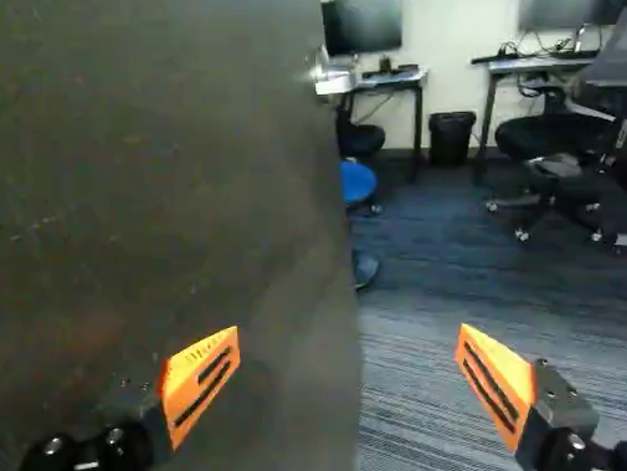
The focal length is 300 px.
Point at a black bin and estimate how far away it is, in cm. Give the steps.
Pixel: (451, 128)
Edges: (431, 139), (468, 139)
Apparent span = 468 - 431 = 37 px
Real span ≈ 30.8 cm
Distance = focal length * real span / apparent span = 300 * 30.8 / 37 = 249.7 cm
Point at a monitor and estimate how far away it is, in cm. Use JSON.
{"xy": [360, 24], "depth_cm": 227.9}
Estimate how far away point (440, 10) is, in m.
2.175
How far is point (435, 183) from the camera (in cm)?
240.3
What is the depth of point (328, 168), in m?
0.525
